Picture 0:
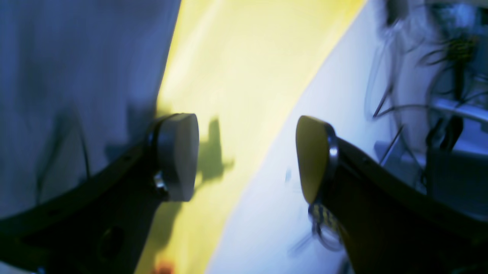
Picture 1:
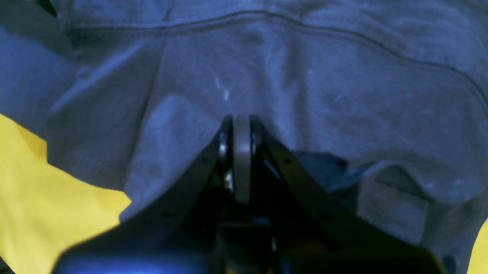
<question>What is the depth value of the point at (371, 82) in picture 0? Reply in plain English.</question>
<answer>503mm, roughly.</answer>
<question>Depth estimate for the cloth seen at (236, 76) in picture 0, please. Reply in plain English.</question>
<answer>It's roughly 289mm from the lens.</answer>
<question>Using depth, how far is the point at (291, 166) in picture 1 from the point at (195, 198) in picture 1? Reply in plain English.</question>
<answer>roughly 38mm</answer>
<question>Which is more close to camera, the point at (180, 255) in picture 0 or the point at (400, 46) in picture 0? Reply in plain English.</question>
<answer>The point at (180, 255) in picture 0 is in front.</answer>
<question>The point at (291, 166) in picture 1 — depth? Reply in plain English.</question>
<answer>About 80mm from the camera.</answer>
